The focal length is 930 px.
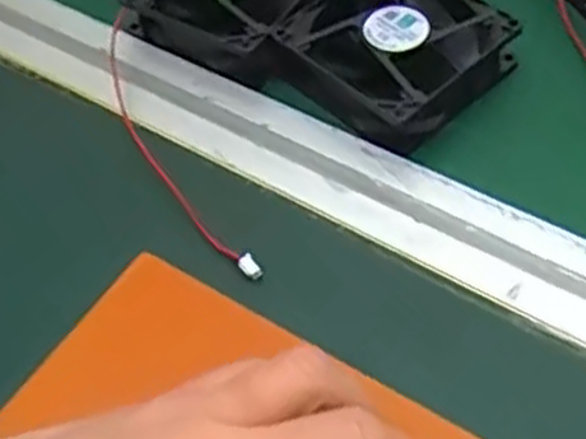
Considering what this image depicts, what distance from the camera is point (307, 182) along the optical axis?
383 millimetres

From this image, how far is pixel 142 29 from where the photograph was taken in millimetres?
453

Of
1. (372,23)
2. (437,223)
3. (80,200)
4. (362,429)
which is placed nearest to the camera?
(362,429)

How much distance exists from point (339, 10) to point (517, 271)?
149mm

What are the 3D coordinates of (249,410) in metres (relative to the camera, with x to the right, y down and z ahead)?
(-0.011, 0.049, 0.242)

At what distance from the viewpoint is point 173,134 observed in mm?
410

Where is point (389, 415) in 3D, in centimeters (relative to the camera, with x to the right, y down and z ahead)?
(2.6, 5.3, 25.6)

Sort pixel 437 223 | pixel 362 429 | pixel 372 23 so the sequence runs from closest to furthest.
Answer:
pixel 362 429 < pixel 437 223 < pixel 372 23

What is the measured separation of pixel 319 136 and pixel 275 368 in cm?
17.0

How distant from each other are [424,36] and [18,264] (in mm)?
507

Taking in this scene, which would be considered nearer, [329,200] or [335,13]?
[329,200]

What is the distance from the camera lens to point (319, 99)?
0.41 meters

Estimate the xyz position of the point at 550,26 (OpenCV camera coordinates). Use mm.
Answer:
(118, -88, 425)

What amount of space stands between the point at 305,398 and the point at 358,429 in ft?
0.06

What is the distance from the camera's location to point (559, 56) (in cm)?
42.3

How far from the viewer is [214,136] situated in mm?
404

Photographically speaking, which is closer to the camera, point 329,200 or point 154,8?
point 329,200

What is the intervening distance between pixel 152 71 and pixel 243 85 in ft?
0.15

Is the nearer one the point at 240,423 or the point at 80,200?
the point at 240,423

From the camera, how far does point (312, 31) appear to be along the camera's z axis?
415mm

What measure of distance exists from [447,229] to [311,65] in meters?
0.10

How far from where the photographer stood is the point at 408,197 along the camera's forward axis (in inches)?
14.89

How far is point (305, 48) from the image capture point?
0.41 metres
